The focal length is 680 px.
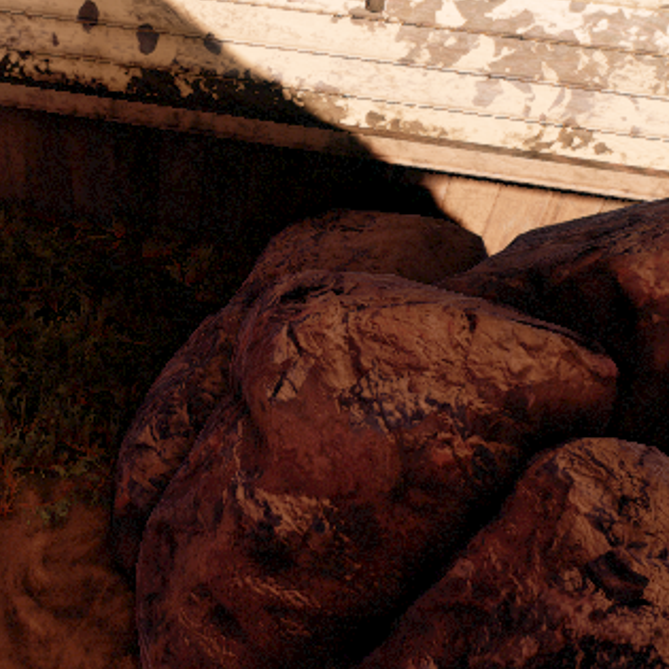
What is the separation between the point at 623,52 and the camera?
133 inches

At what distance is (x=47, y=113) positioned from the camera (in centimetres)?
372

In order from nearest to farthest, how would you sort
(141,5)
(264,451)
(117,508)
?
(264,451) → (117,508) → (141,5)

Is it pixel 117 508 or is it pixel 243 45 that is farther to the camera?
pixel 243 45

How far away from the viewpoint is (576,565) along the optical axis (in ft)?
4.92

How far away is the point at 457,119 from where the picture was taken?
364 centimetres

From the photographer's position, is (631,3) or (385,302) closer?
(385,302)

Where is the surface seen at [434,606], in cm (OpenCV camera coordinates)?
(19, 56, 167)

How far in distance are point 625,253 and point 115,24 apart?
2647 millimetres

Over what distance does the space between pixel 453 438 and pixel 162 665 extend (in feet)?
3.69

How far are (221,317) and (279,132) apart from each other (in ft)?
3.94

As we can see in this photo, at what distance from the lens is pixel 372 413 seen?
1.84m

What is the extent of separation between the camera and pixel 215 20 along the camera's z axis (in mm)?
3242

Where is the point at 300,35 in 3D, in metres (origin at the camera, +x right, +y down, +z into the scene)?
(-0.17, -1.54, 3.30)

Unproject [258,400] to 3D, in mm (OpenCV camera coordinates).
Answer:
(-231, 172, 1997)

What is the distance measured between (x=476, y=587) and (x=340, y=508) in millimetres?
400

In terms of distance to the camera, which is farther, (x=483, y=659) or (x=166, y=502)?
(x=166, y=502)

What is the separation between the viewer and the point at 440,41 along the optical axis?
132 inches

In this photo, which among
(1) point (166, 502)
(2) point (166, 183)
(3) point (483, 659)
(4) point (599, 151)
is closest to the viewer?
(3) point (483, 659)

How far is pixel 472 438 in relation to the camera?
180cm

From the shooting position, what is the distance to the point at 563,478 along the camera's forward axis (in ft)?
5.22

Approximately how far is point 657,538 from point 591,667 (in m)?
0.27

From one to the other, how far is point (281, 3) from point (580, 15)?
4.68 ft
